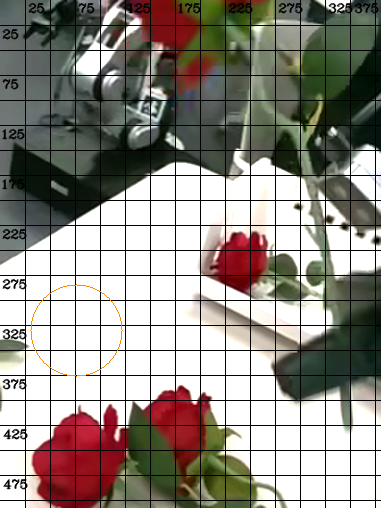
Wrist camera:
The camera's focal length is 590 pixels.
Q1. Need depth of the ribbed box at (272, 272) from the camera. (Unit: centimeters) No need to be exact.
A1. 81cm from the camera.

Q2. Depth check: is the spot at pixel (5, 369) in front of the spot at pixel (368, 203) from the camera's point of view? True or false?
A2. false

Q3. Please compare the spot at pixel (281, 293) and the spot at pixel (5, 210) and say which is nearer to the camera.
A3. The nearer one is the spot at pixel (281, 293).

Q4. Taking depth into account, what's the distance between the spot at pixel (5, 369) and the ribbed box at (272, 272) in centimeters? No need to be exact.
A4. Best guess: 39cm.

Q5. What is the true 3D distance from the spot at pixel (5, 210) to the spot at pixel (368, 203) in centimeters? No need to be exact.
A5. I'd say 209cm.

